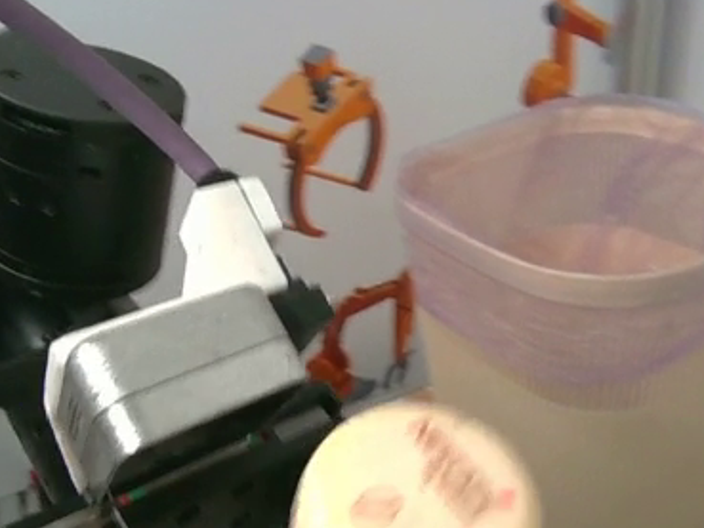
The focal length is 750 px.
- depth of the point at x=124, y=519
I need it in cm. Return JSON.
- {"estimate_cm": 17.0}
- The point at x=336, y=305 or the point at x=407, y=448, which one's closer? Return JSON.
- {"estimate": "point at x=407, y=448"}
- Depth of the point at x=647, y=507 from the viewer? I need it in cm. Return JSON.
- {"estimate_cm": 50.8}
- Let me know the depth of the point at x=214, y=490. I need it in cm. Return JSON.
- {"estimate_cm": 18.1}
- Is it more than 100 centimetres from the camera to the point at x=18, y=490? Return JSON.
- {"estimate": false}
